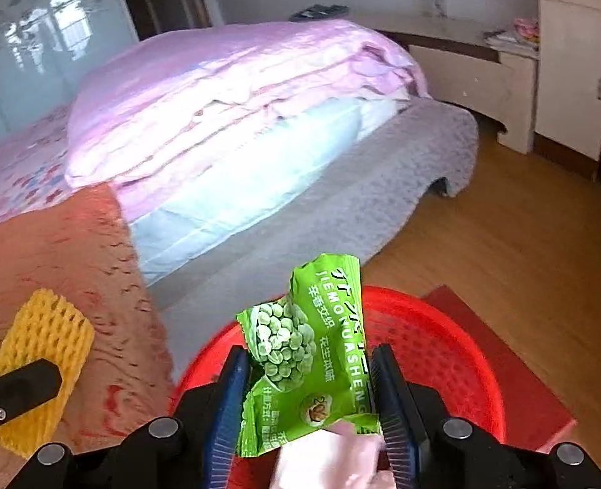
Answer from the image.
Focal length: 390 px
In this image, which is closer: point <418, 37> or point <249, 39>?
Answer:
point <249, 39>
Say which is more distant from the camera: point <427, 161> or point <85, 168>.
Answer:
point <427, 161>
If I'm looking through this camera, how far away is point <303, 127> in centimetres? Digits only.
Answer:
83.6
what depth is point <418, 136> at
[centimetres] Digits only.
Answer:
93.5
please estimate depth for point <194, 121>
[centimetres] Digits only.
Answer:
73.4
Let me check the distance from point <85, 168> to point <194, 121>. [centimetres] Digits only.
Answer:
23.9
